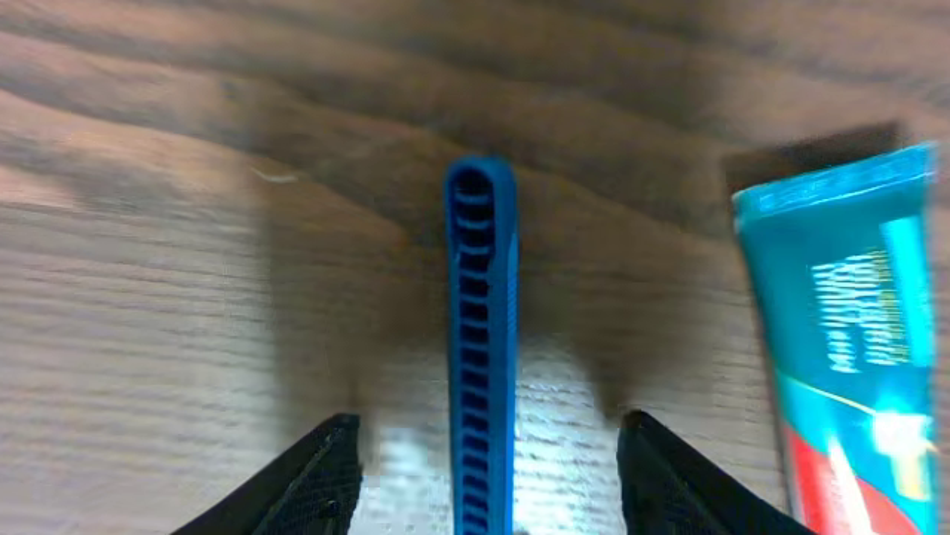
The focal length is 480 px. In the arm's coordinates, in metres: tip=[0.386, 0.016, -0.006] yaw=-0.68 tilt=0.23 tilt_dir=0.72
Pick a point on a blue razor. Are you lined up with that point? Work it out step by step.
Blue razor: pixel (481, 327)
Going straight down, the gripper lands at: (473, 438)
Error right in the picture ≈ 0.002 m
Error up in the picture ≈ 0.022 m
Picture right, in the arm's axes = (cos(yaw), sin(yaw)) = (cos(-0.68), sin(-0.68)) = (0.778, -0.629)
Picture up, in the arm's axes = (-sin(yaw), cos(yaw)) = (0.629, 0.778)
Move = error right × picture right + error up × picture up = 0.002 × (0.778, -0.629) + 0.022 × (0.629, 0.778) = (0.015, 0.016) m
New position = tip + move = (0.386, 0.016) + (0.015, 0.016) = (0.401, 0.032) m
Length of the move = √(0.015² + 0.016²) = 0.022 m
Lined up (within 0.02 m)? 0.022 ≥ 0.02, so no
